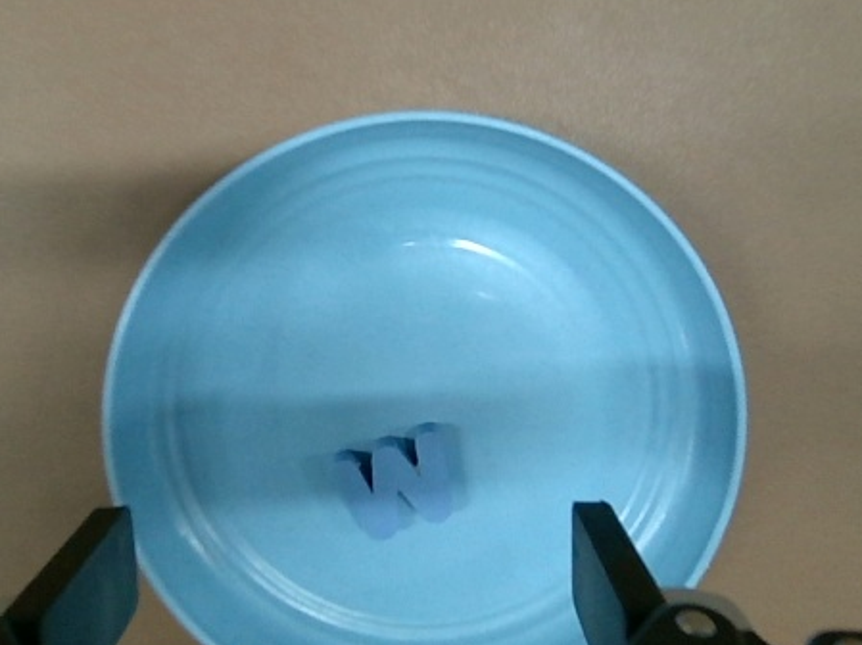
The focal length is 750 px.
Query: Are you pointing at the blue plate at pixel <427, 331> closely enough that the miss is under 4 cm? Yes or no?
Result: Yes.
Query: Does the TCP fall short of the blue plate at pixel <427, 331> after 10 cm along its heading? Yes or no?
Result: No.
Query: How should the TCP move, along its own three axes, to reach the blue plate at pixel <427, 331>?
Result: 1.9 cm right, then 2.2 cm up, then 8.2 cm forward.
